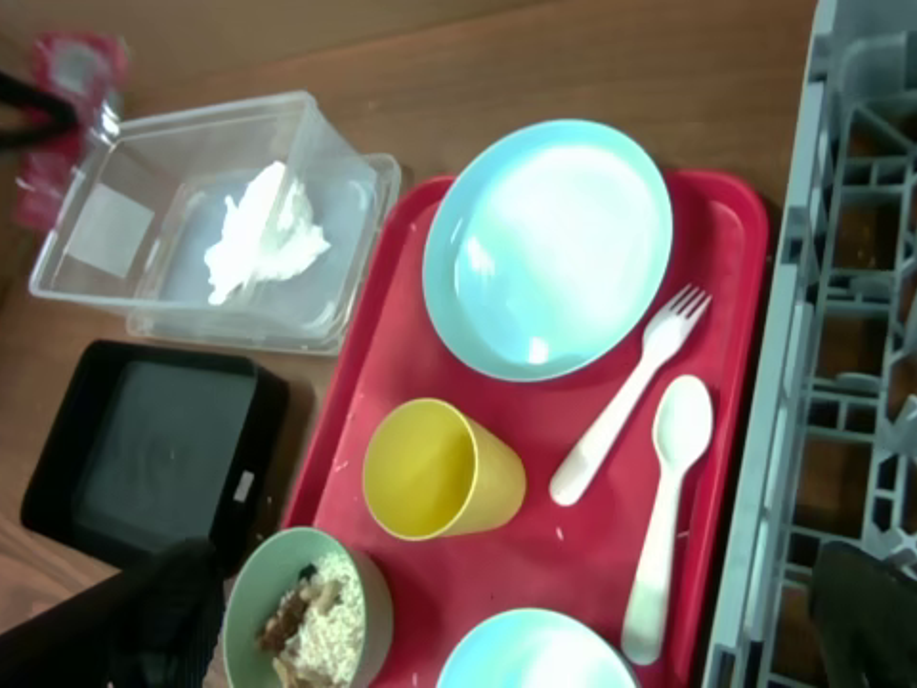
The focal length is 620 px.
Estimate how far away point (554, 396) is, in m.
0.407
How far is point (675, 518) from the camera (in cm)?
34.2
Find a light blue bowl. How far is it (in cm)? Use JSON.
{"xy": [553, 226], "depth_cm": 44.3}
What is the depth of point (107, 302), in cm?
52.5
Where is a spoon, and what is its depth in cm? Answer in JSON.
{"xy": [684, 409], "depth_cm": 35.8}
